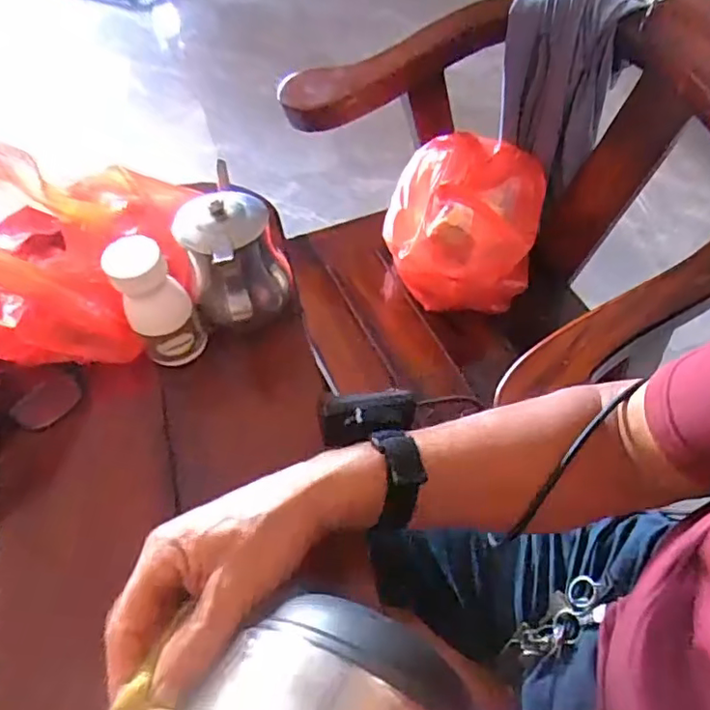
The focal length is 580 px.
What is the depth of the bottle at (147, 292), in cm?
45.2
